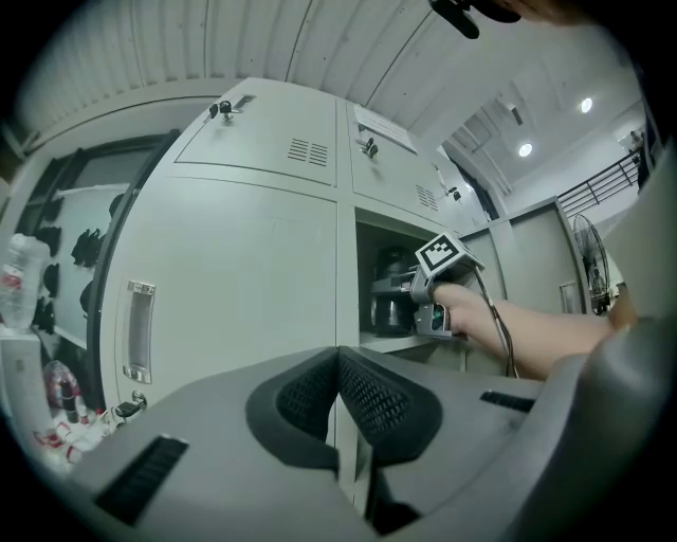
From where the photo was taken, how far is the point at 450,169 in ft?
1.74

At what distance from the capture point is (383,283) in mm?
298

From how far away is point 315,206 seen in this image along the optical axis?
0.22 meters

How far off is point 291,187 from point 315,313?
6.98 inches

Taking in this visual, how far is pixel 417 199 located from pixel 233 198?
0.36 meters

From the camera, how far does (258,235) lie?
6.98 inches

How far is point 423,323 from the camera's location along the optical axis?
22.3cm

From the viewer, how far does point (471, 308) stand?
195mm

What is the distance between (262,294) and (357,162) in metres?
0.30

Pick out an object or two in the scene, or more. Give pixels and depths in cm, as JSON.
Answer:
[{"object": "jug", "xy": [387, 302], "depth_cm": 30.1}]

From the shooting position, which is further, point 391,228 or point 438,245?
point 391,228

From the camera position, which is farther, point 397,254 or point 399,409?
point 397,254

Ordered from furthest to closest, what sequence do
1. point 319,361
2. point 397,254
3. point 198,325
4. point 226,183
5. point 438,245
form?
1. point 397,254
2. point 438,245
3. point 226,183
4. point 198,325
5. point 319,361

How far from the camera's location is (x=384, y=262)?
1.105ft

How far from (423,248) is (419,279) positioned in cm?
6.1

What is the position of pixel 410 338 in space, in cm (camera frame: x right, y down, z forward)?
(14.5, 13.7, 28.9)

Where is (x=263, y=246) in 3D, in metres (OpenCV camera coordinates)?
(-0.087, -0.028, 0.177)

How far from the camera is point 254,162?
0.20 metres
